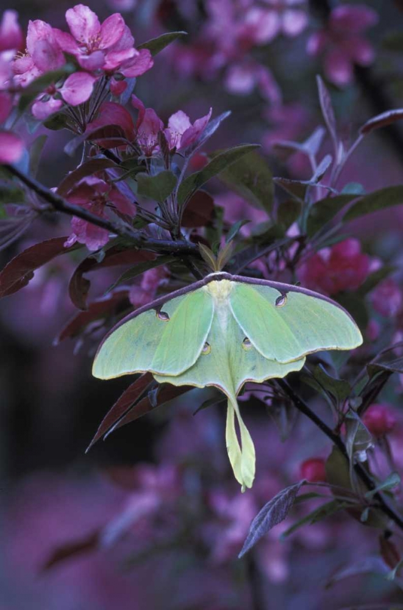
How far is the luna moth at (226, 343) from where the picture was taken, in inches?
about 15 in
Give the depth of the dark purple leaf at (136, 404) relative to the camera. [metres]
about 0.40 m
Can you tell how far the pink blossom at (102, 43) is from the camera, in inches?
about 15 in
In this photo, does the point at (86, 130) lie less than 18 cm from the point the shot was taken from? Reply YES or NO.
NO
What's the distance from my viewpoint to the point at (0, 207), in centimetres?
about 37 cm
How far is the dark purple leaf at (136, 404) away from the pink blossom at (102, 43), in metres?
about 0.14 m
